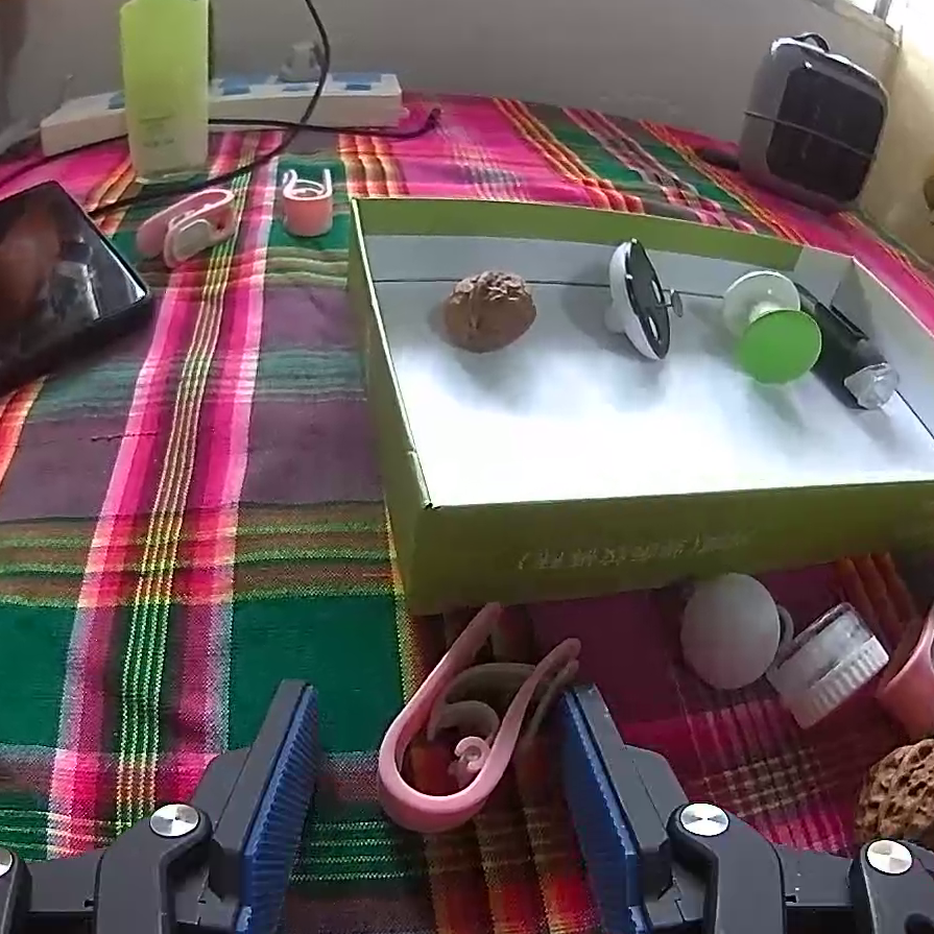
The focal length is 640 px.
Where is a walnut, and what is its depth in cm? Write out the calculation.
Pixel: (491, 306)
Endpoints: (444, 324), (532, 299)
Span in pixels = √((532 − 444)² + (324 − 299)²) = 91 px
True span ≈ 2.9 cm
Distance from the camera = focal length × true span / span in pixels = 640 × 2.9 / 91 = 20.4 cm
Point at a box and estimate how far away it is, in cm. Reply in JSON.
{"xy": [549, 467], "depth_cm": 17.4}
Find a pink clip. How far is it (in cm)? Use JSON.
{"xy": [485, 748], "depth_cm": 11.5}
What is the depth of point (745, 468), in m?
0.18
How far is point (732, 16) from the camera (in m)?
0.45
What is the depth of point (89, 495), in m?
0.15
